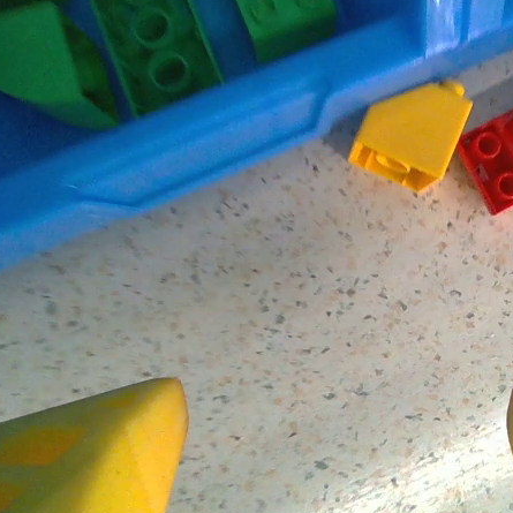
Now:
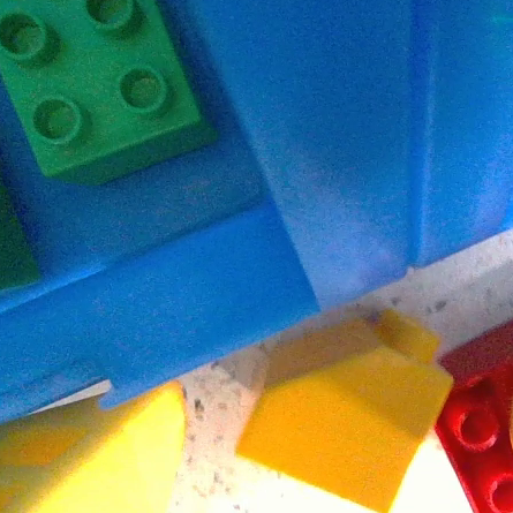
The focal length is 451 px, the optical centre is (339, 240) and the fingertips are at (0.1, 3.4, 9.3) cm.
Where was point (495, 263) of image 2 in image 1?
[494, 82]
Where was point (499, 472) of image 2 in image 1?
[502, 171]
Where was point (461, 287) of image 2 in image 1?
[476, 95]
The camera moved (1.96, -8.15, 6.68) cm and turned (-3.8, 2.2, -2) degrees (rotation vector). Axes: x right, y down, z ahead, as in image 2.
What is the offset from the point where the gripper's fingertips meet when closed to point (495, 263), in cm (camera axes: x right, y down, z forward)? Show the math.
In image 1: (494, 82)
Lens distortion: small
Corrected for the turn = (494, 82) rotated by (3.8, -2.2, 2) degrees = (485, 55)
Disparity in y = 55 - 263 = -208 px
Pixels from centre = 55 - 240 = -185 px
Depth = (focal length × move down - pixels from centre × move ahead) / disparity = (451 × (-8.15) - (-185) × 6.68) / (-208) = (-3675.65 - (-1235.8)) / (-208) = -2439.85 / (-208) = 11.7 cm
Right of the camera = (x - centre x) × depth / focal length = (495 - 339) × 11.7 / 451 = 4.0 cm
Down from the camera = (y - centre y) × depth / focal length = (263 - 240) × 11.7 / 451 = 0.6 cm
Offset = (right, down, depth) - fingertips = (4.0, 0.6, 11.7) - (0.1, 3.4, 9.3) = (3.9, -2.8, 2.4) cm
Between the fingers? no
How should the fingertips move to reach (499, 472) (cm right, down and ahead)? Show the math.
In image 1: (502, 171)
Lens distortion: small
Corrected for the turn = (502, 171) rotated by (3.8, -2.2, 2) degrees = (487, 147)
Disparity in y = 147 - 472 = -325 px
Pixels from centre = 147 - 240 = -93 px
Depth = (focal length × move down - pixels from centre × move ahead) / disparity = (451 × (-8.15) - (-93) × 6.68) / (-325) = (-3675.65 - (-621.24)) / (-325) = -3054.41 / (-325) = 9.4 cm
Right of the camera = (x - centre x) × depth / focal length = (499 - 339) × 9.4 / 451 = 3.3 cm
Down from the camera = (y - centre y) × depth / focal length = (472 - 240) × 9.4 / 451 = 4.8 cm
Offset = (right, down, depth) - fingertips = (3.3, 4.8, 9.4) - (0.1, 3.4, 9.3) = (3.2, 1.4, 0.1) cm
Between the fingers? maybe
